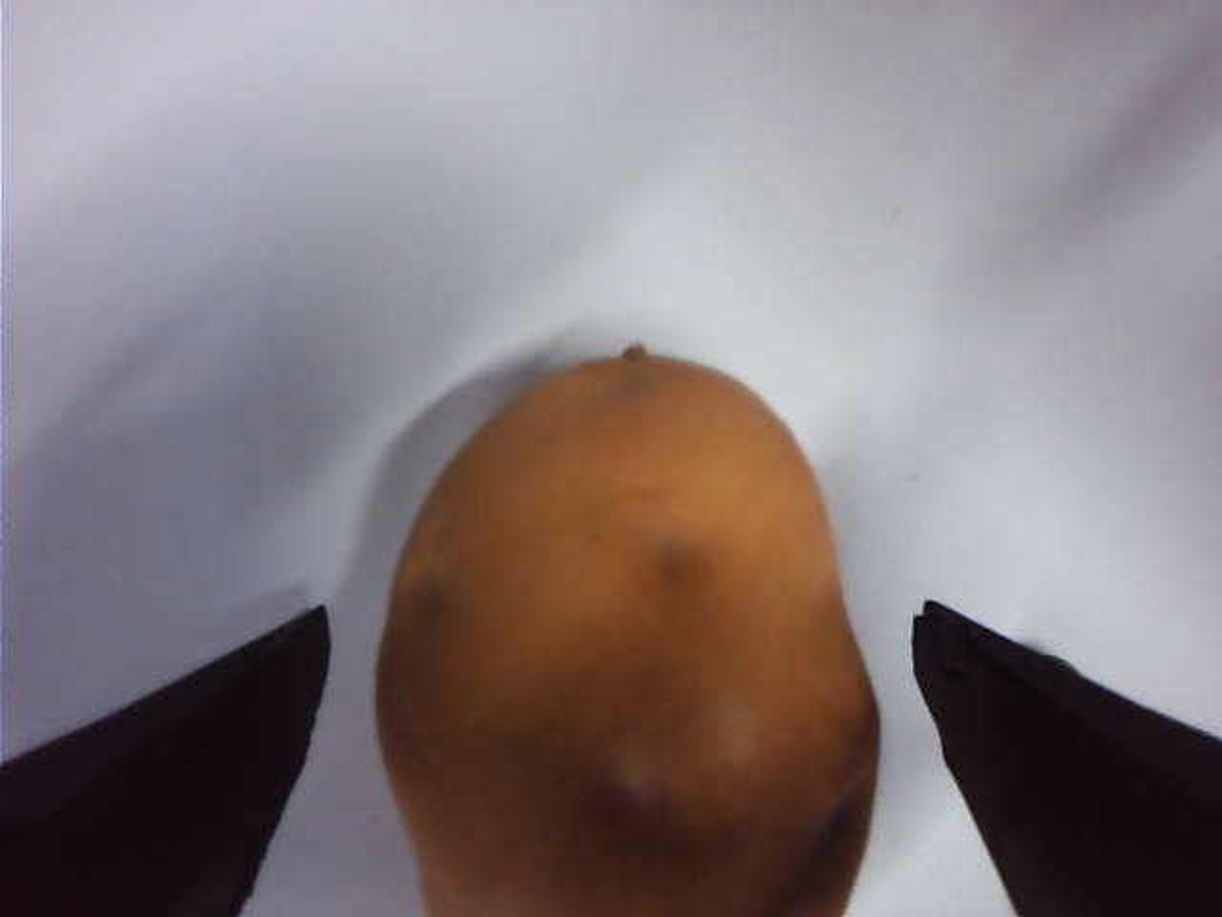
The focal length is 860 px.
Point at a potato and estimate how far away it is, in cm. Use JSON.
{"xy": [631, 650], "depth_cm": 10.0}
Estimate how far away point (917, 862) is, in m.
0.10
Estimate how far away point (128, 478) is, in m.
0.16
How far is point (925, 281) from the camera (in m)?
0.17
